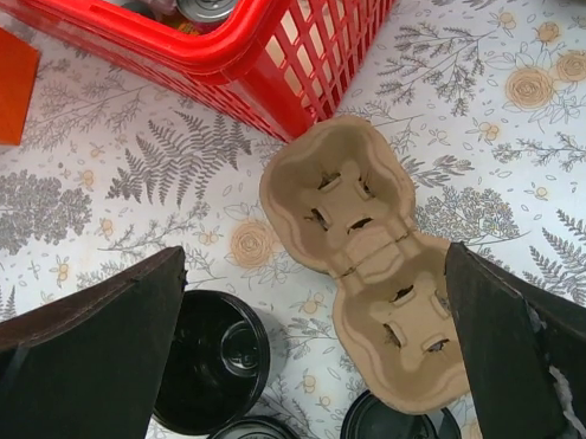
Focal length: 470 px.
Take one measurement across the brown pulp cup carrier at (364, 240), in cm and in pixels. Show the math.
True size ~ 21.0 cm
Edge pixels: (302, 136), (457, 396)
Size in the image = sqrt((457 - 302)**2 + (396 - 136)**2) = 303 px
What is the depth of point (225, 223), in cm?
43.2
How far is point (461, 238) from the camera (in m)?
0.385
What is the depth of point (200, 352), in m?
0.343
